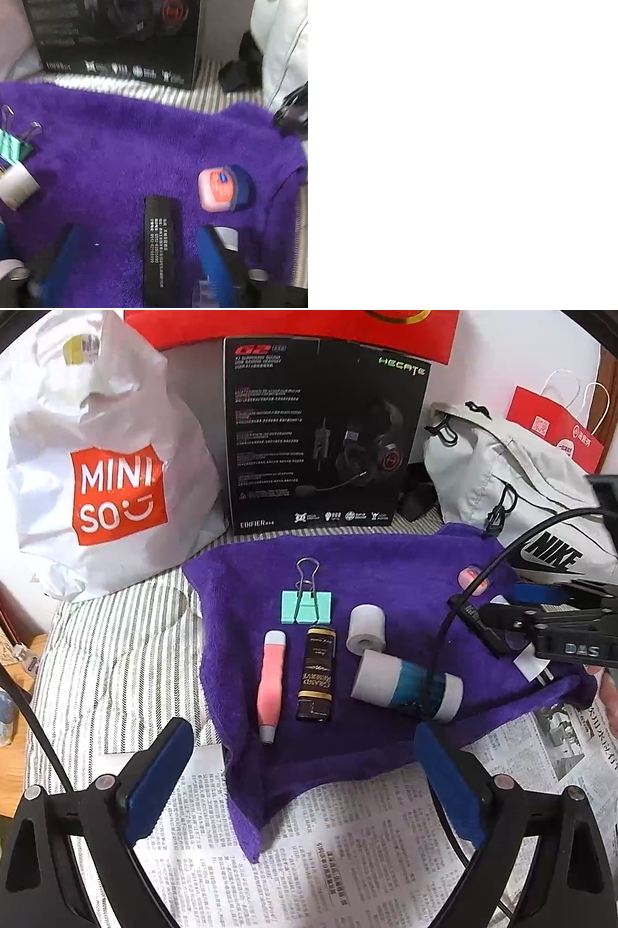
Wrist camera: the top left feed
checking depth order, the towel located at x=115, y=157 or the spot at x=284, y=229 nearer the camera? The spot at x=284, y=229 is closest.
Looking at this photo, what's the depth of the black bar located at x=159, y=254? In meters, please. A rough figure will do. 0.14 m, roughly.
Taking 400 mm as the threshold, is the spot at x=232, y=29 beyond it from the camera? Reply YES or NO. NO
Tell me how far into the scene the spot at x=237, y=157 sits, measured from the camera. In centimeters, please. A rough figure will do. Maybe 19 cm.
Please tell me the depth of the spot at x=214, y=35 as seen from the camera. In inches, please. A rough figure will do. It's 11 in away.
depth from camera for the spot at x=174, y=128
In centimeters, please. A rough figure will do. Roughly 20 cm.
